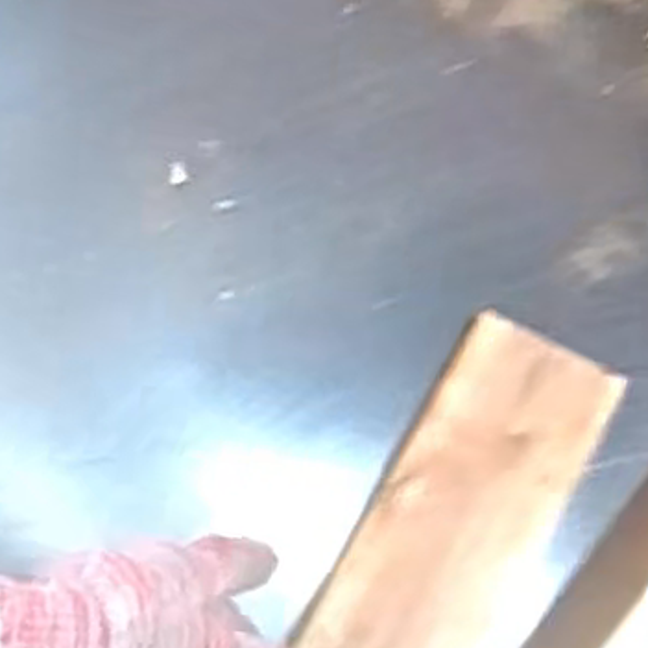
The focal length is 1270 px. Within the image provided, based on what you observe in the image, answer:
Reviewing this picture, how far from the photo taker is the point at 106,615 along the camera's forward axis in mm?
469

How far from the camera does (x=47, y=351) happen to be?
26.85 inches

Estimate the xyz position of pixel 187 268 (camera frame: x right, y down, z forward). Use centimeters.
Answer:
(-7.4, -3.0, 68.7)

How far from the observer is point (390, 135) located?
0.72m

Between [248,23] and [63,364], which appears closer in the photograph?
[63,364]

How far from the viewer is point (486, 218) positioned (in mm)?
693

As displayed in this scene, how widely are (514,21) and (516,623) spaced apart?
1.189 ft

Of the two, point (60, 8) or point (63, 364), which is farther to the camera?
point (60, 8)

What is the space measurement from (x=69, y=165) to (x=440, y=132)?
0.687ft

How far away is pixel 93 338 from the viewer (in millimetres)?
682

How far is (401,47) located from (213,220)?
0.15m

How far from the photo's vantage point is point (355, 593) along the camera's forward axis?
595mm

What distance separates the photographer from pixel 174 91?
737mm

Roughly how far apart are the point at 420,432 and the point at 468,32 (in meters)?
0.26

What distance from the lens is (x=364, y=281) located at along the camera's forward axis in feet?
2.22

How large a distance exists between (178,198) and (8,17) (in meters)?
0.17

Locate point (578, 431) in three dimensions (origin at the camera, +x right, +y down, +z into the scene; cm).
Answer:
(12.4, 5.2, 61.8)

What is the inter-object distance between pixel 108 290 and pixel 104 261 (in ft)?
0.06

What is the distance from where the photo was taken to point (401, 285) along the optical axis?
2.209 feet

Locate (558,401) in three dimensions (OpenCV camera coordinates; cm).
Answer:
(11.5, 3.8, 62.3)
